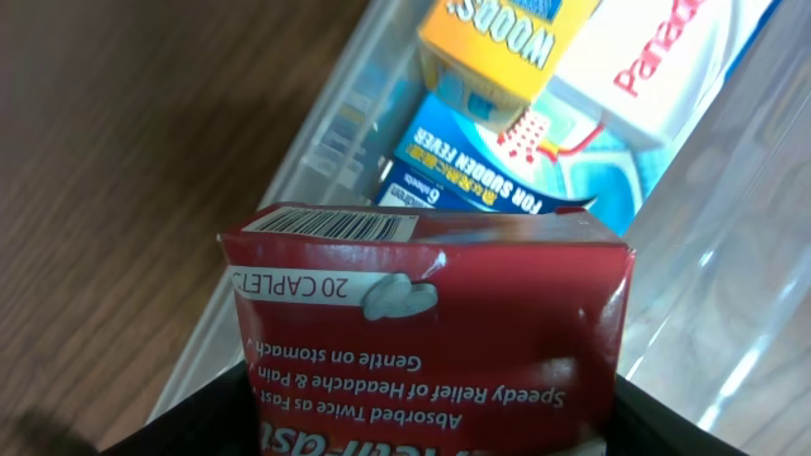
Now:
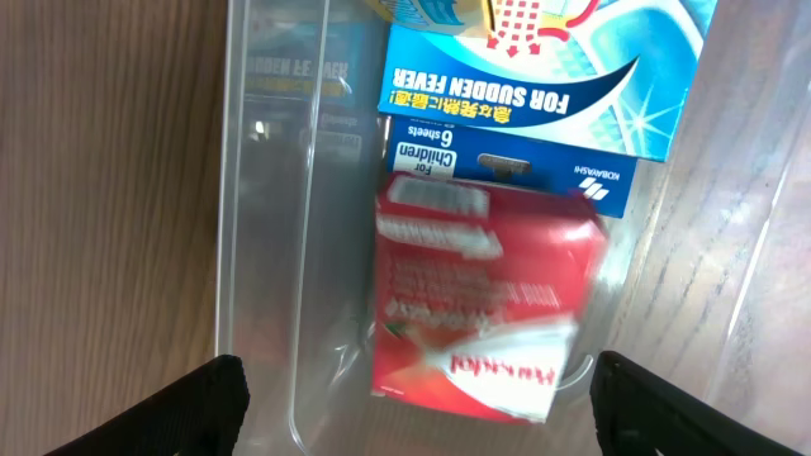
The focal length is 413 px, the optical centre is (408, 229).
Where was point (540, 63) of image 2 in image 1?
[529, 171]
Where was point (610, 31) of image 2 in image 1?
[585, 170]
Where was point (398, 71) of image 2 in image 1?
[421, 130]
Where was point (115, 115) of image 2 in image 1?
[131, 48]
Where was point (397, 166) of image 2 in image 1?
[384, 202]
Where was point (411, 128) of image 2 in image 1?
[407, 176]
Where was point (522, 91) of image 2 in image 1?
[510, 186]
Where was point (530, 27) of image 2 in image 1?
[531, 141]
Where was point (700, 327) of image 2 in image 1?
hidden
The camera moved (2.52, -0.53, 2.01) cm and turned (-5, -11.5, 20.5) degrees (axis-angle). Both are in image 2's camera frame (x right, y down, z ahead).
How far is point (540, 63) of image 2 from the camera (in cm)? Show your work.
Same point in image 1: (529, 171)
Lens distortion: small
Corrected for the turn = (529, 171) rotated by (5, 11.5, -20.5) degrees = (589, 70)
Parallax in x = 589 - 540 = 49 px
Pixels from centre = 589 - 408 = 181 px
Depth = (focal length * move right - pixels from centre * move ahead) / parallax = (413 * 2.52 - 181 * 2.01) / 49 = (1040.76 - 363.81) / 49 = 676.95 / 49 = 13.8 cm
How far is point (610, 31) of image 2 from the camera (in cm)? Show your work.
Same point in image 1: (585, 170)
Lens distortion: small
Corrected for the turn = (585, 170) rotated by (5, 11.5, -20.5) degrees = (653, 42)
Parallax in x = 653 - 610 = 43 px
Pixels from centre = 653 - 408 = 245 px
Depth = (focal length * move right - pixels from centre * move ahead) / parallax = (413 * 2.52 - 245 * 2.01) / 43 = (1040.76 - 492.45) / 43 = 548.31 / 43 = 12.8 cm
